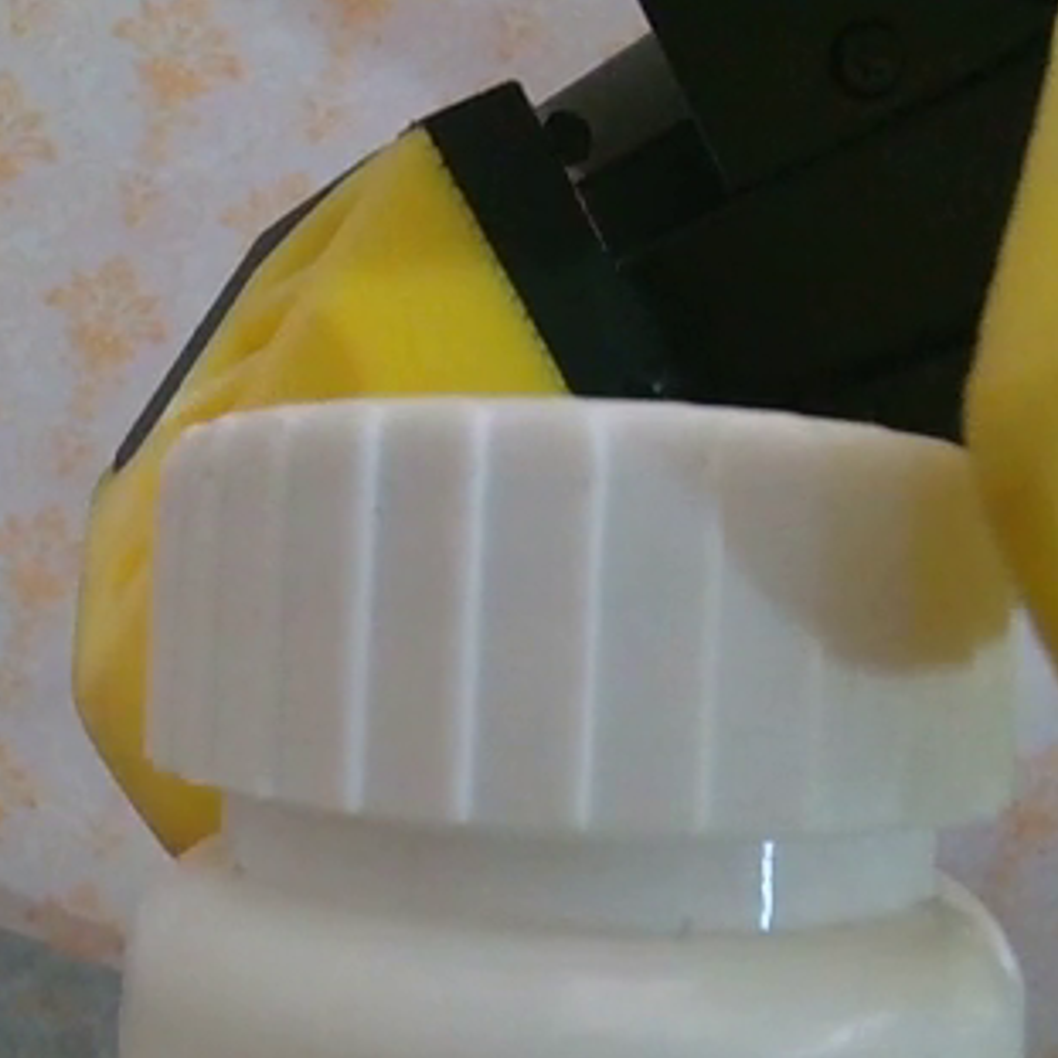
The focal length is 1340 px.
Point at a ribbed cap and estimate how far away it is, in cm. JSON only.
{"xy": [529, 614], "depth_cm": 4.6}
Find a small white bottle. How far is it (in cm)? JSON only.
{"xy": [576, 1029], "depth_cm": 4.5}
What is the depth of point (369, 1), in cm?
58.1
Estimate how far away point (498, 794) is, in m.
0.046
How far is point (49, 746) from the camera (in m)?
0.677
